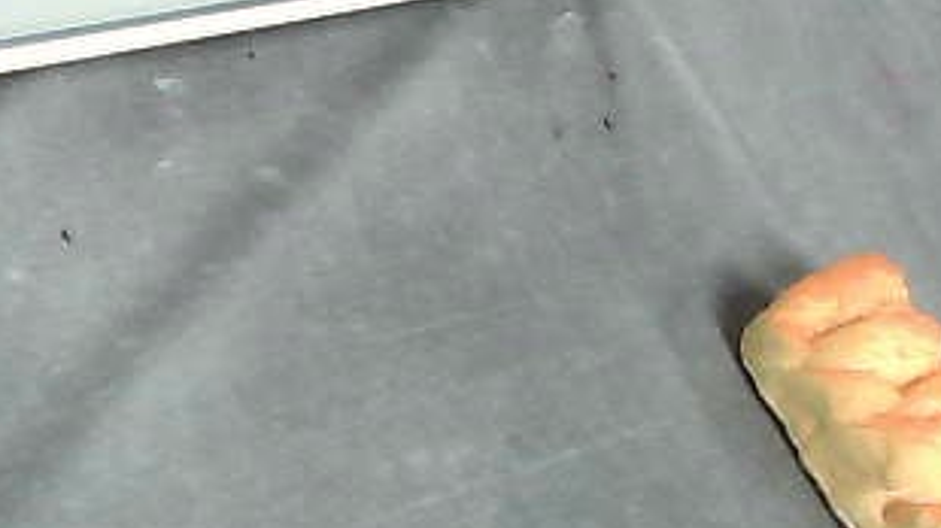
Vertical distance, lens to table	339 millimetres
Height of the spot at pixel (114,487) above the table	0 millimetres
